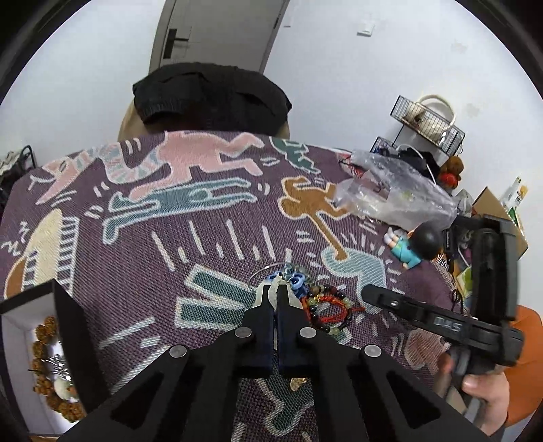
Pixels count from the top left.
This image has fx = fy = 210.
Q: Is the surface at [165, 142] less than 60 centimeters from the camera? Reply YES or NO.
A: YES
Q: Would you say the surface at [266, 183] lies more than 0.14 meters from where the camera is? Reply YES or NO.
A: YES
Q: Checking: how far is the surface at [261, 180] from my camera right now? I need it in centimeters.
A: 35.1
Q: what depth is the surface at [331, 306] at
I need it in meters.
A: 0.222
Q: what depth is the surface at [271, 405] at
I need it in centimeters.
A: 13.4
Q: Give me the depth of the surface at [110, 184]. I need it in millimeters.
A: 245
